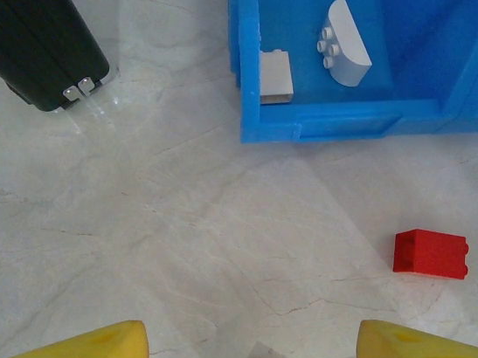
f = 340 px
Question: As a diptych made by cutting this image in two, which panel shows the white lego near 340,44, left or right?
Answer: right

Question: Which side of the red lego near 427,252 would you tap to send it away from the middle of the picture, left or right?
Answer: left

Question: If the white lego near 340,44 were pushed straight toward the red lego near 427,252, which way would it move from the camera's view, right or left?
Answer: right

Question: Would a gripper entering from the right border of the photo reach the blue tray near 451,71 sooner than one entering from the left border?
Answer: yes

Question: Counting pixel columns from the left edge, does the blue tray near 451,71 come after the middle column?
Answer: yes

